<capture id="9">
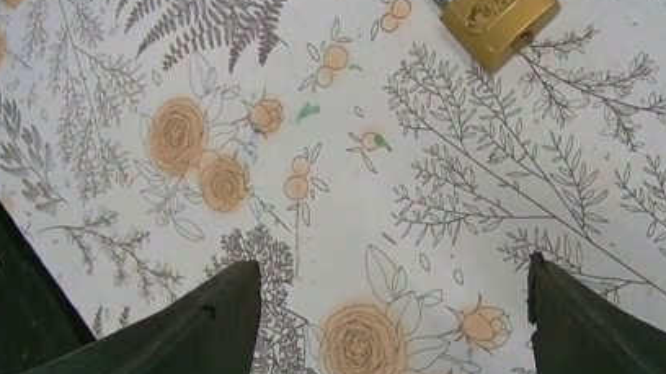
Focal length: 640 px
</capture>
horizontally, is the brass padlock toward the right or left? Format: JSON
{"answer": "right"}

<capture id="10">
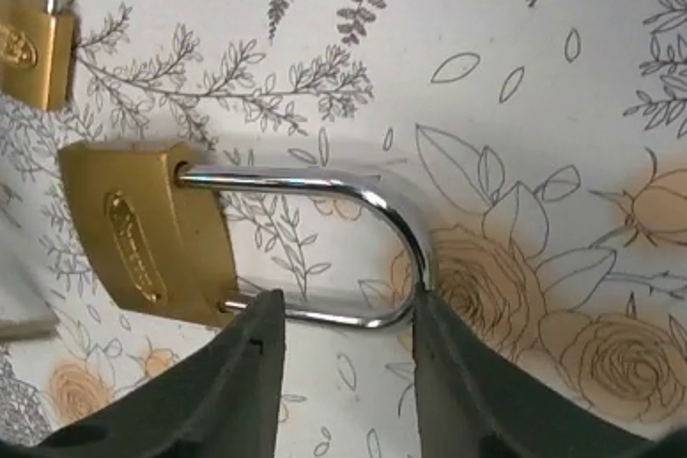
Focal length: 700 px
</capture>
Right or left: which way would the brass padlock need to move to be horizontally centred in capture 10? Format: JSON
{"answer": "right"}

